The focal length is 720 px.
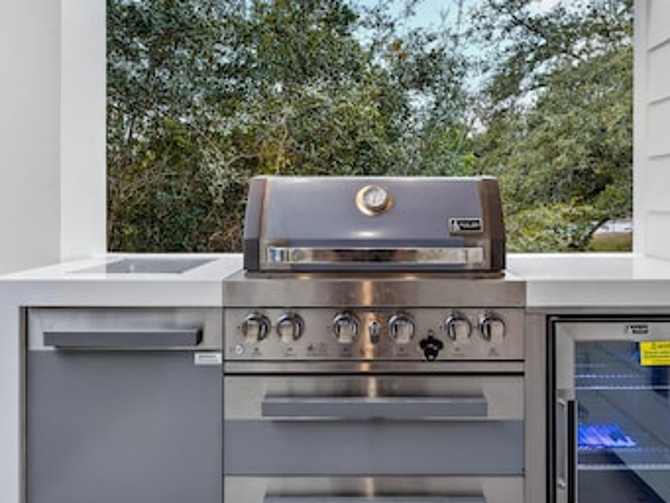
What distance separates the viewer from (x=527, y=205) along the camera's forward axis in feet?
9.53

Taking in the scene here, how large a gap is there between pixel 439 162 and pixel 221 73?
0.99 metres

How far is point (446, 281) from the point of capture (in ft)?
5.83

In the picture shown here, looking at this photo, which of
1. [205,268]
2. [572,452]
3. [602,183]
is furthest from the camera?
[602,183]

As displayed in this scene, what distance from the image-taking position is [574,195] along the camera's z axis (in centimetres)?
287

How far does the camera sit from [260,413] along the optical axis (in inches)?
71.4

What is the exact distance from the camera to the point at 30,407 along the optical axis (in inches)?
72.4

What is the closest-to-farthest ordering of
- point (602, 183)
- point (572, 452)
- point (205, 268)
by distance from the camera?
point (572, 452), point (205, 268), point (602, 183)

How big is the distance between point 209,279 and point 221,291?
5 centimetres

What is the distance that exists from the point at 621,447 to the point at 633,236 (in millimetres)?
974

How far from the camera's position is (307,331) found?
1.80 meters

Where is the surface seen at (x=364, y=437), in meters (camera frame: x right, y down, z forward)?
(0.08, 0.46, 1.80)

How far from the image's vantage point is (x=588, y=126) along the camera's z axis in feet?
9.28

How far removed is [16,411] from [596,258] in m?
1.80

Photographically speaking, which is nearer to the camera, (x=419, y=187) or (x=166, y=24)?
(x=419, y=187)

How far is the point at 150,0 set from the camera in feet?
9.98

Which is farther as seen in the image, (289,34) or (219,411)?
(289,34)

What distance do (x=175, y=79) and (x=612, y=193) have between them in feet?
6.13

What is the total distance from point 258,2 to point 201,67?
14.3 inches

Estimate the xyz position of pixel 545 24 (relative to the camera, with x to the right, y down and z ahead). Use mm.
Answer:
(875, -944, 2903)

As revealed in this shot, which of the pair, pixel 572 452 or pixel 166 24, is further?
pixel 166 24

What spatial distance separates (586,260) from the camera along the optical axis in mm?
2324

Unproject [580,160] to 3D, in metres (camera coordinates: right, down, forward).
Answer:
(1.00, -0.37, 2.84)
